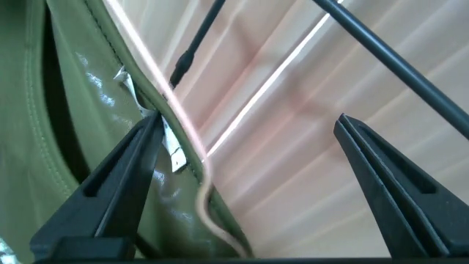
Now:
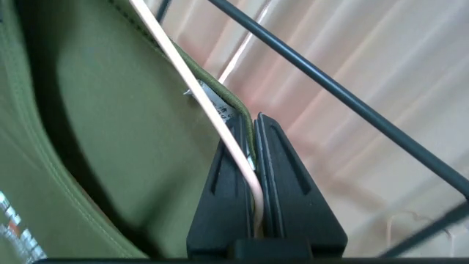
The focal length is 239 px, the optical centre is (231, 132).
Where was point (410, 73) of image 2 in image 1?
out of view
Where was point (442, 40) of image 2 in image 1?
out of view
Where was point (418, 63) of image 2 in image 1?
out of view
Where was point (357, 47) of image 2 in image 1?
out of view
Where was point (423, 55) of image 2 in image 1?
out of view
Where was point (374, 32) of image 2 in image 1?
out of view
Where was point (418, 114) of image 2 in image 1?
out of view
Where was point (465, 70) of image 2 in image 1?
out of view
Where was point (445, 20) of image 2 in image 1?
out of view
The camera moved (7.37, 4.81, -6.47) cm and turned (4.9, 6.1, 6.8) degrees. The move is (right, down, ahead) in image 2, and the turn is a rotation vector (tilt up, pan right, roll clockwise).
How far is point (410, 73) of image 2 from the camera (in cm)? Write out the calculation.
Same point in image 1: out of view, so can't triangulate
Depth ≈ 46.6 cm
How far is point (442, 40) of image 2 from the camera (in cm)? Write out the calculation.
Same point in image 1: out of view, so can't triangulate
Depth ≈ 42.9 cm
